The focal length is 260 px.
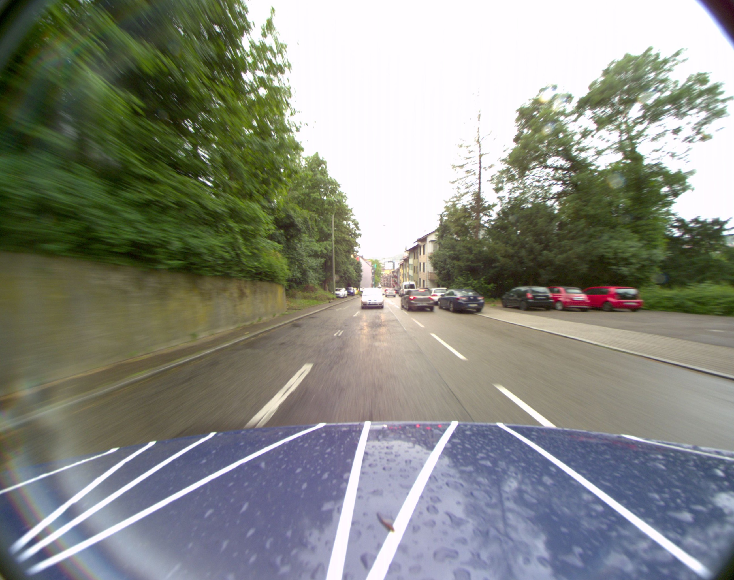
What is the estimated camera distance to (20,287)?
4032mm

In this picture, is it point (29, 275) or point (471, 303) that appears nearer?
point (29, 275)

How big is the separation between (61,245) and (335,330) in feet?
24.7

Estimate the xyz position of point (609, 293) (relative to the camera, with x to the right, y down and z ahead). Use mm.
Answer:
(13840, 17, 14798)

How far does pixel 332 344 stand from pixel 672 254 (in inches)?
1216

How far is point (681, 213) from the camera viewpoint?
892 inches

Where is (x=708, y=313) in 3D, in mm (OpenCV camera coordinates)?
(18130, 1069, 13751)

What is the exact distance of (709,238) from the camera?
21.1 m

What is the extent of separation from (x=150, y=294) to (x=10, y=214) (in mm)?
2994

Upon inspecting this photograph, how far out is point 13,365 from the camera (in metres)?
3.90

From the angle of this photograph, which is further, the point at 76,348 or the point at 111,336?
the point at 111,336

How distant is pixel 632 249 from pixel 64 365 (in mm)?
28908

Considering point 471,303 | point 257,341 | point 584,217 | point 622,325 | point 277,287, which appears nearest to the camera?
point 257,341

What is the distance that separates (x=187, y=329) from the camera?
7420 millimetres

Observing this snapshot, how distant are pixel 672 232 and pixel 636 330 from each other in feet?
76.3

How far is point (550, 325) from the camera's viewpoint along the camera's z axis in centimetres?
1074

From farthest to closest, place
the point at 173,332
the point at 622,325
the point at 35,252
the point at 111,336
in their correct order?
the point at 622,325
the point at 173,332
the point at 111,336
the point at 35,252

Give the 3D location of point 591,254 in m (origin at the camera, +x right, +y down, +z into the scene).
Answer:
(15.65, -2.66, 18.09)

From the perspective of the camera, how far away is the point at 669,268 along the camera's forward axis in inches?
928

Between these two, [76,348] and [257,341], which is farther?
[257,341]

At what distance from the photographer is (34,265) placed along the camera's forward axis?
420cm

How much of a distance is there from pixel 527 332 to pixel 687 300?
43.1 ft

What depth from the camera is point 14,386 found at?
12.8ft
